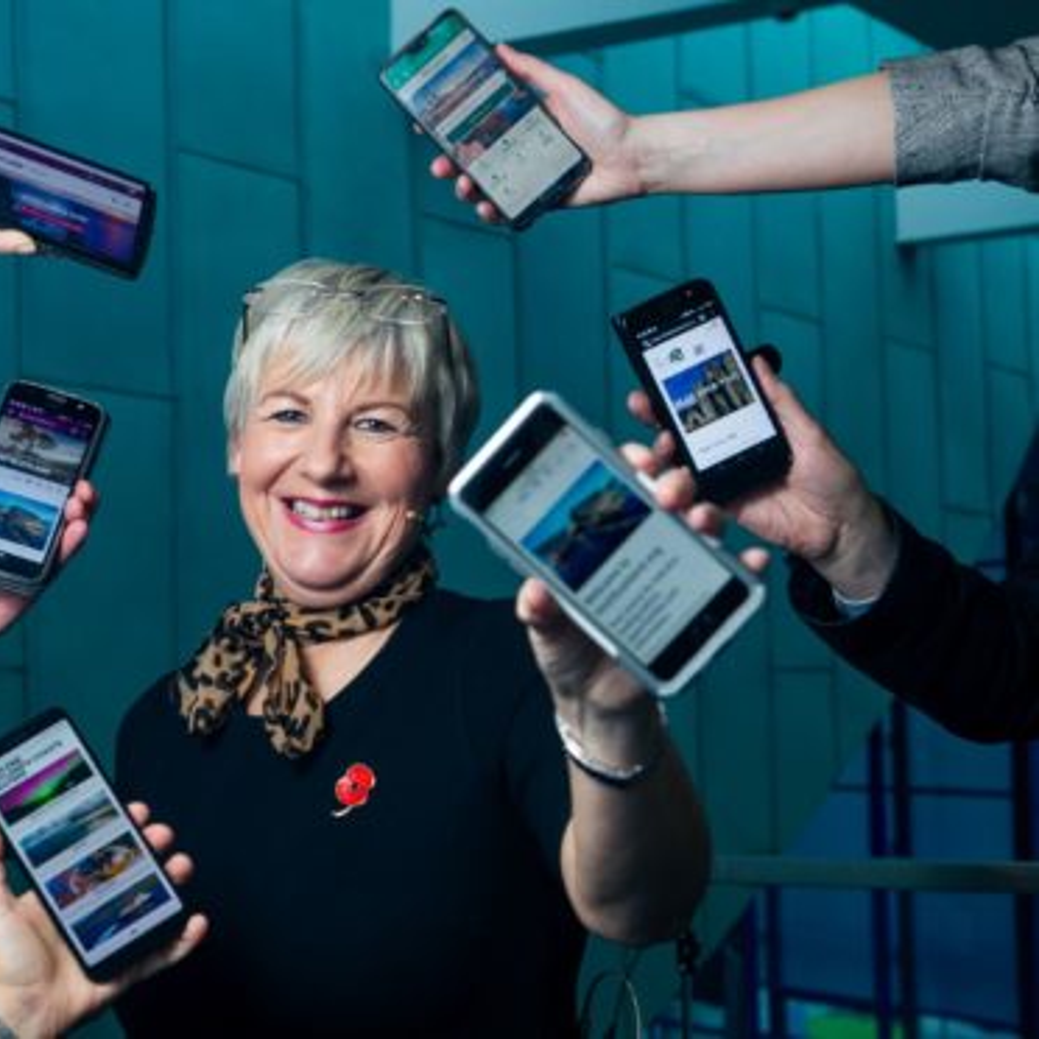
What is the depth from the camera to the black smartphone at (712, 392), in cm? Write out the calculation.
Edges: (660, 292), (753, 496)
Real size across the line of sight ≈ 18.5 cm
Size in pixels = √((753 - 660)² + (496 - 292)²) = 224 px
Focal length ≈ 1930 px
Distance from the camera = focal length · real size / size in pixels = 1930 · 18.5 / 224 = 159.4 cm
